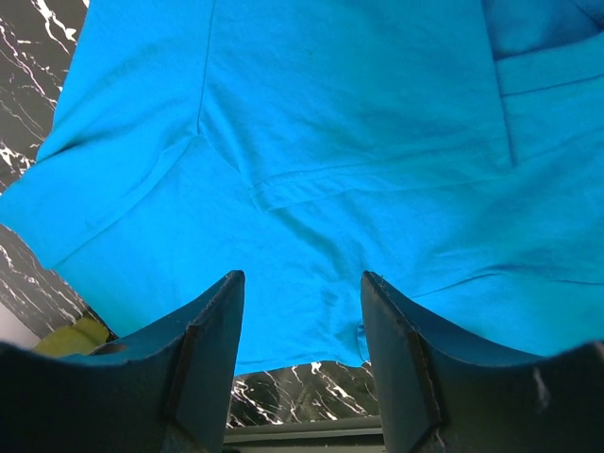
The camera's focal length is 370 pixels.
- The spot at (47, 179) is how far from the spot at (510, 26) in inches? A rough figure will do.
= 17
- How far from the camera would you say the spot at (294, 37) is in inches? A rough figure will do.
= 8
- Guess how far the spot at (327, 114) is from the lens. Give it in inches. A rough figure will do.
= 8
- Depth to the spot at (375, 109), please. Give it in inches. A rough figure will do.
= 8
